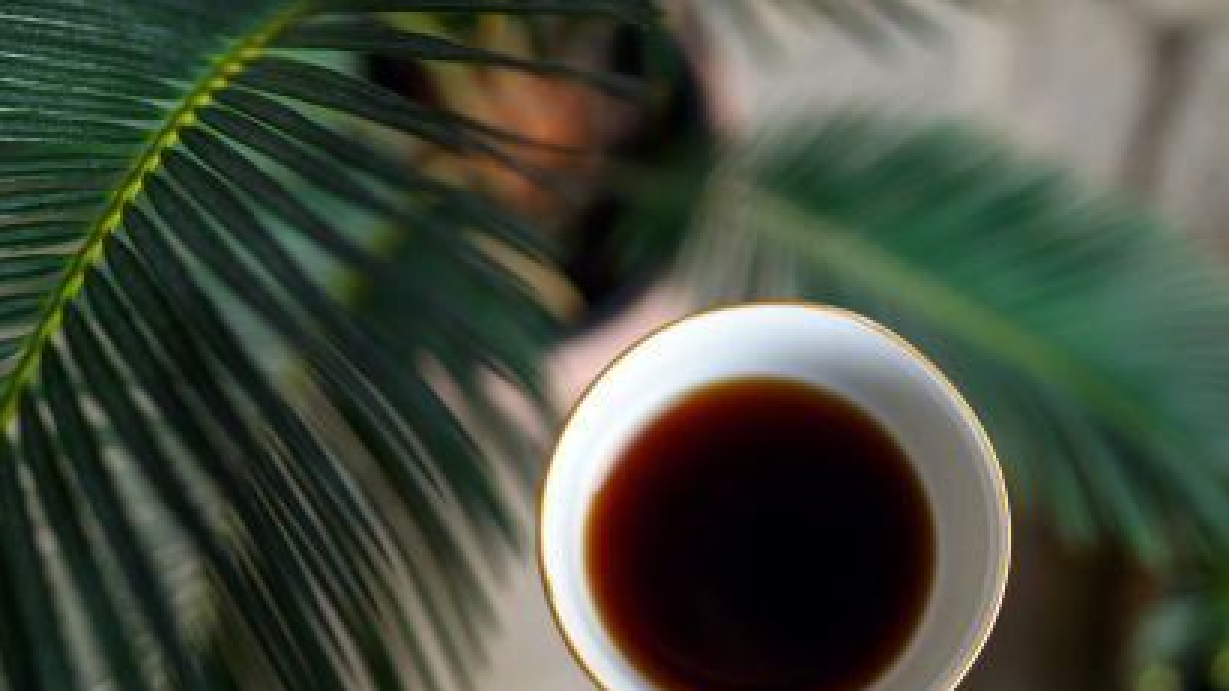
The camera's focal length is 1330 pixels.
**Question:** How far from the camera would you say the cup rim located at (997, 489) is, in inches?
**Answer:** 9.2

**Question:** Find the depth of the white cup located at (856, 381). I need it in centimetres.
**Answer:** 25.3

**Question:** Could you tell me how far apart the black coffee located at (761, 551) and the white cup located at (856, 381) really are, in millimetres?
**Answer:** 44

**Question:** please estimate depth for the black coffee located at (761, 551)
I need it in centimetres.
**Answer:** 27.9

